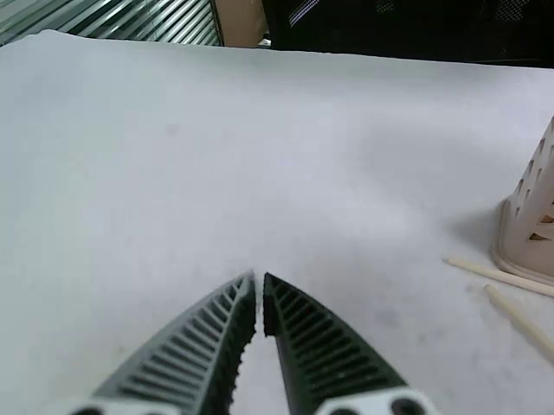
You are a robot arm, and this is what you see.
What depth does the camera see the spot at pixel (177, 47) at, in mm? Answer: Somewhere near 454 mm.
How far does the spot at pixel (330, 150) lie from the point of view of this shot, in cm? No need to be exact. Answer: The depth is 32 cm.
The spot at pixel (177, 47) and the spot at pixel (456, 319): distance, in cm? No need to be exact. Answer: It's about 40 cm.
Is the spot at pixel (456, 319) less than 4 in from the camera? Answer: no
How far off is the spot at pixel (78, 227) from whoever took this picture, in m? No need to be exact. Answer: Roughly 0.29 m from the viewpoint.
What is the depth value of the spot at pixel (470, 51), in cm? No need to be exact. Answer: Looks like 60 cm.
